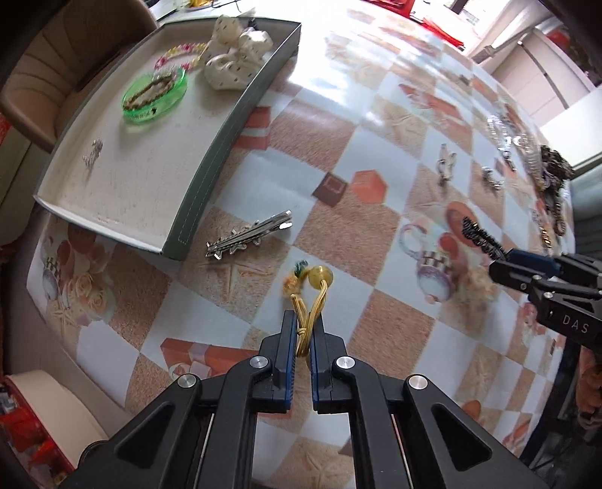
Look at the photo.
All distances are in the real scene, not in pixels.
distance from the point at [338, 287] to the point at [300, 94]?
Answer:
As the crow flies, the point at [338, 287] to the point at [300, 94] is 18.1 centimetres.
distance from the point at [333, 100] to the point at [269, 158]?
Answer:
As the crow flies, the point at [333, 100] to the point at [269, 158] is 9.4 centimetres.
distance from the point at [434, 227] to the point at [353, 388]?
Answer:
As the crow flies, the point at [434, 227] to the point at [353, 388] is 16.2 centimetres.
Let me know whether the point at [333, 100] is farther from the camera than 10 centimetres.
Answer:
Yes
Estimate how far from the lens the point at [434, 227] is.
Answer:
From the lens, the point at [434, 227] is about 17.7 centimetres away.
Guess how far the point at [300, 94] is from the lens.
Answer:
The camera is separated from the point at [300, 94] by 18.3 centimetres.
